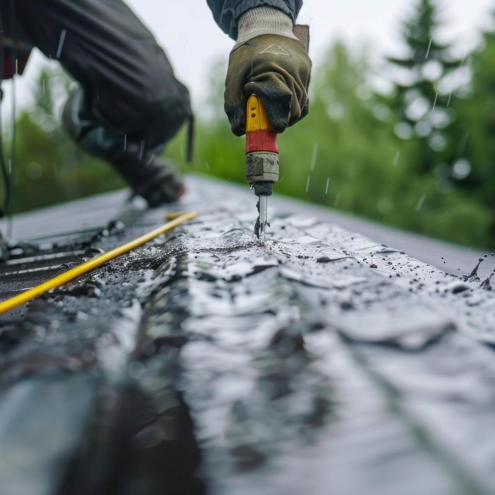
camera depth of the brown work glove at 268,81	83.3 centimetres
depth at the glove cuff at 263,24	89.4 centimetres
the point at 247,372 z distance from camera	50.3 centimetres
the point at 88,398 distance to camera	47.5 centimetres
lens-to-point at 29,398 distance	47.0 centimetres
the point at 417,360 z distance from camera	50.7 centimetres
estimated 3D distance, the point at 247,372 to the glove cuff at 263,24	59.5 centimetres
